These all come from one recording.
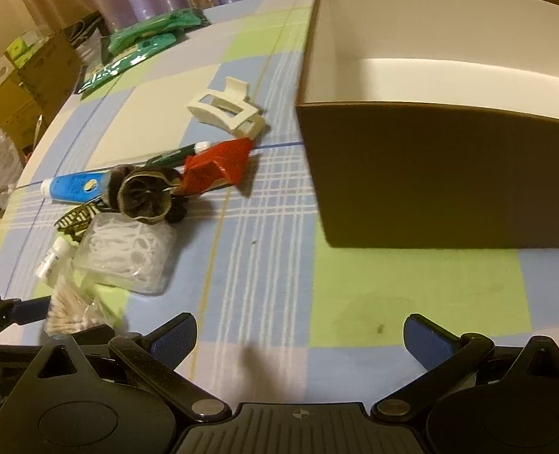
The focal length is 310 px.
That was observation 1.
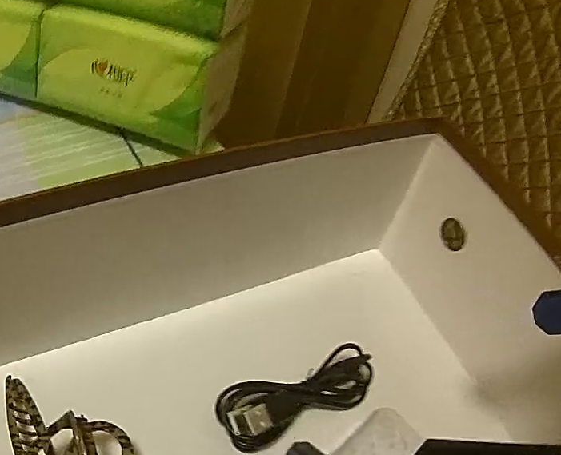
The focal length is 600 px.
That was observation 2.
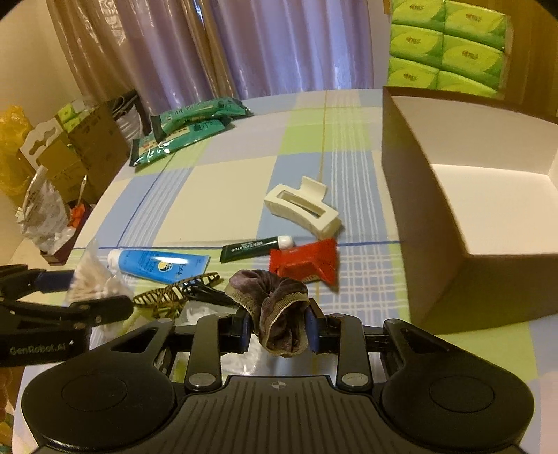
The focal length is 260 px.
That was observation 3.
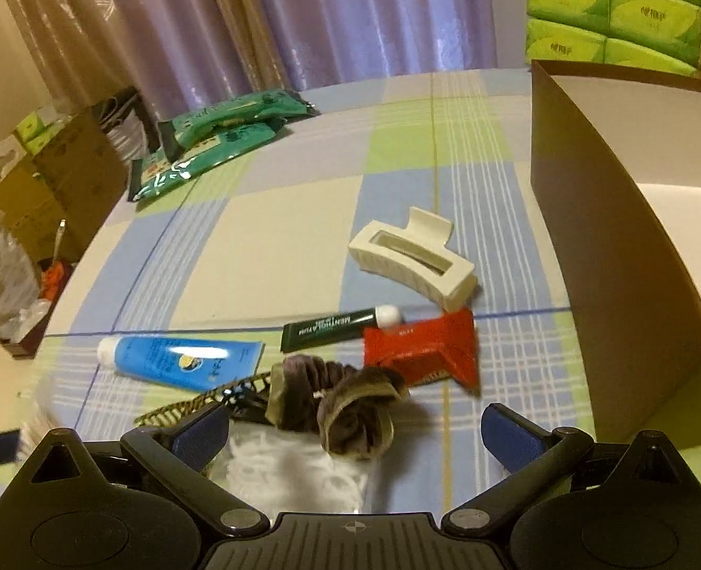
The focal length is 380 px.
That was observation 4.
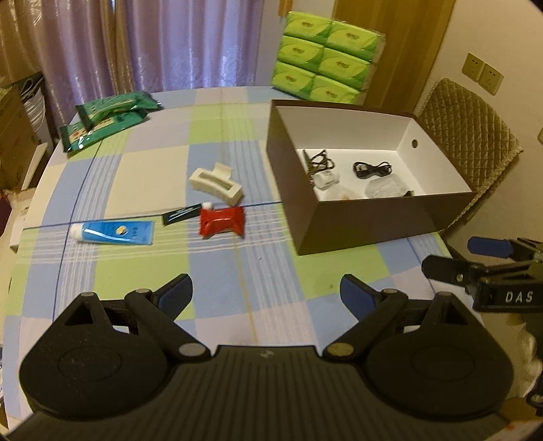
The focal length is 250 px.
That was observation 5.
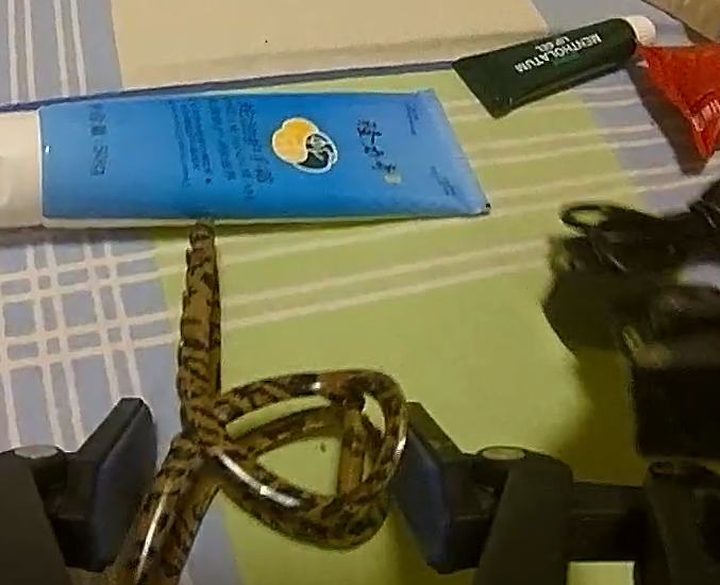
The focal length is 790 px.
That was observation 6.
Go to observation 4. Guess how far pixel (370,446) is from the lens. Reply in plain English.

The camera is separated from pixel (370,446) by 6.5 inches.

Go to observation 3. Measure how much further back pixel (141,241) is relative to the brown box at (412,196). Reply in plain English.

Measured from the camera, pixel (141,241) sits behind the brown box at (412,196) by 5.3 inches.

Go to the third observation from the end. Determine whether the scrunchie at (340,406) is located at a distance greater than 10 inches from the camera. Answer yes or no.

No

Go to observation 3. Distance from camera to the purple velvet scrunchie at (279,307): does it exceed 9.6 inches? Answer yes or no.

No

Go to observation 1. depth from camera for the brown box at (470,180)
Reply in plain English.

The camera is separated from the brown box at (470,180) by 5.2 inches.

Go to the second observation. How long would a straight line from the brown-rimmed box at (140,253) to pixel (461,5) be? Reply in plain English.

The distance from the brown-rimmed box at (140,253) to pixel (461,5) is 23.2 inches.

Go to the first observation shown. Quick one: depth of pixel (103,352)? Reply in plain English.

From where the picture was taken, pixel (103,352) is about 3.2 inches away.

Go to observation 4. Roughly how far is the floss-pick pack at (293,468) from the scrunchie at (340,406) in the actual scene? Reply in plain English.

The direct distance between the floss-pick pack at (293,468) and the scrunchie at (340,406) works out to 2.3 inches.

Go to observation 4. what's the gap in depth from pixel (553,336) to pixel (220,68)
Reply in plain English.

Seen from the camera, pixel (220,68) lies further off than pixel (553,336) by about 40.1 inches.

